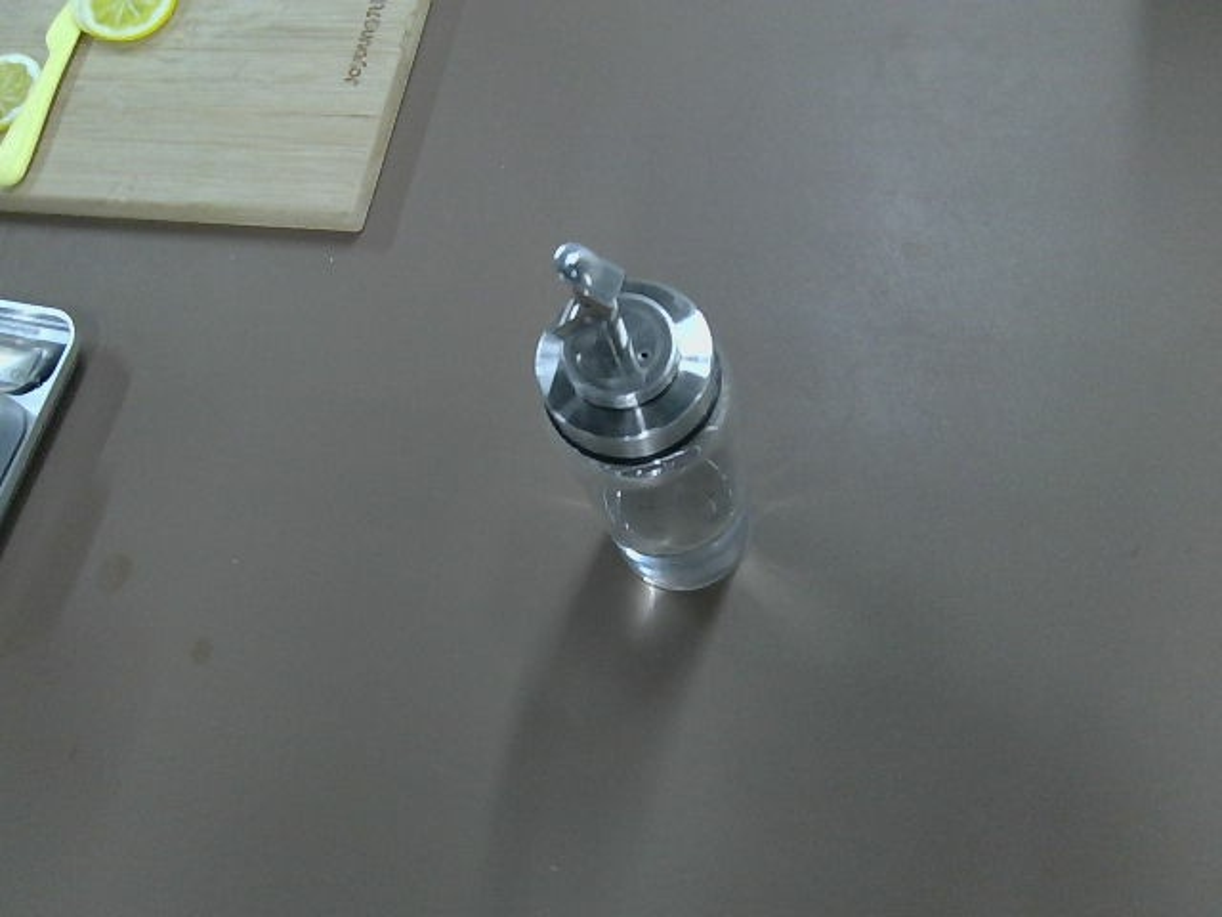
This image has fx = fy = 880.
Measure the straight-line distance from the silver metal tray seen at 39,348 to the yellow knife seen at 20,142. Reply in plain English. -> The vector from the silver metal tray seen at 39,348 to the yellow knife seen at 20,142 has a length of 14.6 cm.
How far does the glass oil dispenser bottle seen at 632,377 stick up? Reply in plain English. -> As it sits, the glass oil dispenser bottle seen at 632,377 is 20.6 cm tall.
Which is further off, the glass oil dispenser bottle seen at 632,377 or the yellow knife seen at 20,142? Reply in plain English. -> Of the glass oil dispenser bottle seen at 632,377 and the yellow knife seen at 20,142, the one sitting further away is the yellow knife.
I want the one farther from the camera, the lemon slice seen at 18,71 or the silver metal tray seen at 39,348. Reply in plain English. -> Of the lemon slice seen at 18,71 and the silver metal tray seen at 39,348, the one sitting further away is the lemon slice.
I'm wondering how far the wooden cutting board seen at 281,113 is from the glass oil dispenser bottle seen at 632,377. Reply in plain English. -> As the crow flies, the glass oil dispenser bottle seen at 632,377 to the wooden cutting board seen at 281,113 is 36.7 cm.
